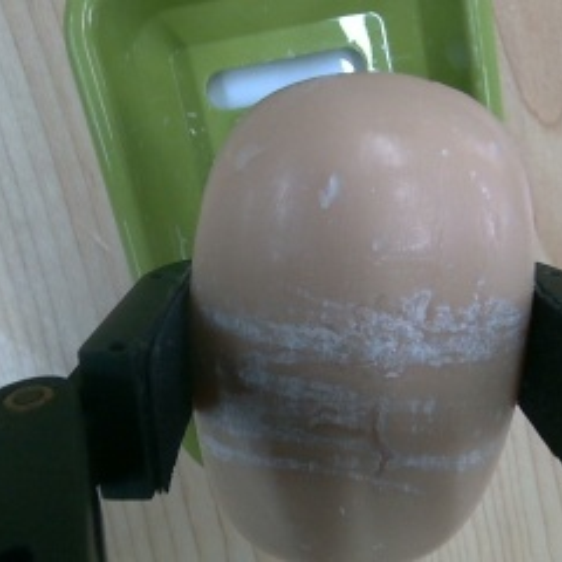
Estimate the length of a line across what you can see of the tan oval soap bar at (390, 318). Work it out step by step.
Actual span ≈ 5.1 cm
Endpoints: (193, 310), (525, 325)
Span in pixels = √((525 − 193)² + (325 − 310)²) = 332 px
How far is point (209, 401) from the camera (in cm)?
8.1
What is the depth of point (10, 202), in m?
0.144
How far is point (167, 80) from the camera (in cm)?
12.7
